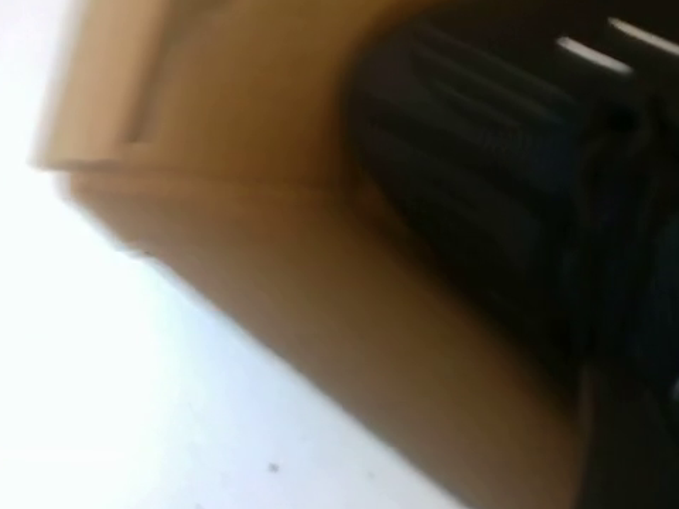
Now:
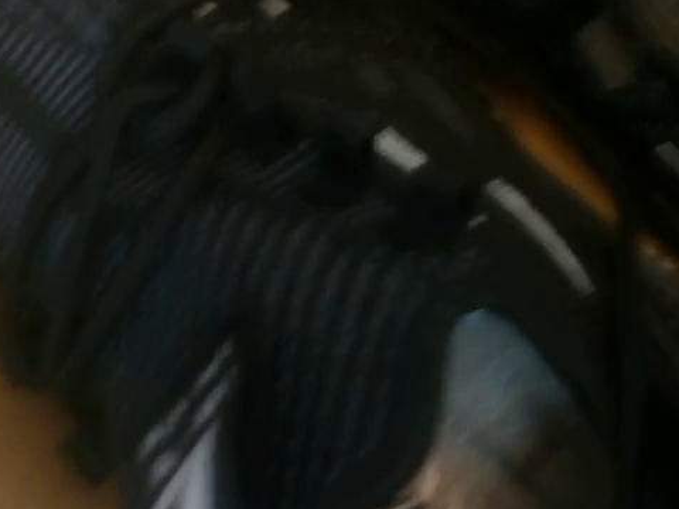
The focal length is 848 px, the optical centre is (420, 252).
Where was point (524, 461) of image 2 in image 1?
out of view
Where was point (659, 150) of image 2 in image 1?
out of view
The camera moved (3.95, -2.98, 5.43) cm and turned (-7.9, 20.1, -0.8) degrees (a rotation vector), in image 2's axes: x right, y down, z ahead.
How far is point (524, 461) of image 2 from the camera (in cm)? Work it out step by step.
Match in image 1: out of view, so can't triangulate
Depth by eye ≈ 12.2 cm
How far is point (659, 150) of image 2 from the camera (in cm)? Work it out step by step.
Match in image 1: out of view, so can't triangulate
Depth by eye ≈ 13.9 cm
